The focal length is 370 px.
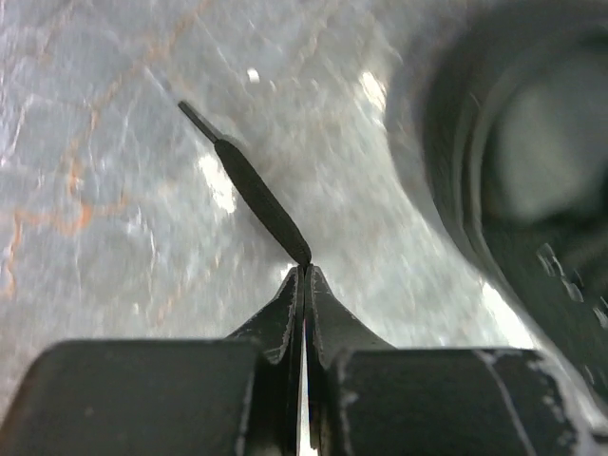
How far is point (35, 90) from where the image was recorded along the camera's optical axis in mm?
129

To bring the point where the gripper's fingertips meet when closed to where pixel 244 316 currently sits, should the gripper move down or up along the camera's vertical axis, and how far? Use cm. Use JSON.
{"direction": "down", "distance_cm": 2.1}

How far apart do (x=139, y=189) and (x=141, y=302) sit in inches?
2.03

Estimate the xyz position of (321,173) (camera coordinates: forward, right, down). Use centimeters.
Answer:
(14.7, 0.5, -2.2)

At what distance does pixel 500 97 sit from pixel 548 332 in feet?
0.309

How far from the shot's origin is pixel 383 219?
0.513 ft

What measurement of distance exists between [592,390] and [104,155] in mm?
212

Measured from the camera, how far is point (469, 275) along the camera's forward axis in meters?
0.170

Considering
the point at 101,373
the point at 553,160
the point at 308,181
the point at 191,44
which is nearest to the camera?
the point at 101,373

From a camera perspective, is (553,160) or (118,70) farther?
(118,70)

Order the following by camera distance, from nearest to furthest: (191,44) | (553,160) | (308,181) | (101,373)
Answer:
(101,373) → (553,160) → (191,44) → (308,181)

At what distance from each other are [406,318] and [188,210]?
110mm

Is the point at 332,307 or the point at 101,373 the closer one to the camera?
the point at 101,373

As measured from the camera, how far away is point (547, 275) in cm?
12.3

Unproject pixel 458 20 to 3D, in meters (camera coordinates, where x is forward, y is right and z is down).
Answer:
(0.130, 0.053, -0.074)

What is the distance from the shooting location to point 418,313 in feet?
0.575

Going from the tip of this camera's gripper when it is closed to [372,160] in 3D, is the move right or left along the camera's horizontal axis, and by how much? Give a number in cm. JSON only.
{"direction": "right", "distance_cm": 2.7}

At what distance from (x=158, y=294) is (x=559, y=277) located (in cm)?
15.4

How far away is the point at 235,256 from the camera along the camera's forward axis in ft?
0.516

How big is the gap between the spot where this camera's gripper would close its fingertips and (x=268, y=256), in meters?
0.020

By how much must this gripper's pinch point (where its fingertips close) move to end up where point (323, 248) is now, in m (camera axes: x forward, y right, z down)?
(0.010, 0.008, -0.010)

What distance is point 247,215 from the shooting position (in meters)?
0.151

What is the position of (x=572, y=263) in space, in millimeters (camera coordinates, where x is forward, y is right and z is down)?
(117, 83, 11)

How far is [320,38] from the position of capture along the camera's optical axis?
0.129 meters

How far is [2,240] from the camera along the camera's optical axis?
5.81 inches

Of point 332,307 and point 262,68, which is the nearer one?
point 332,307

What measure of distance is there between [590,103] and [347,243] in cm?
9.4
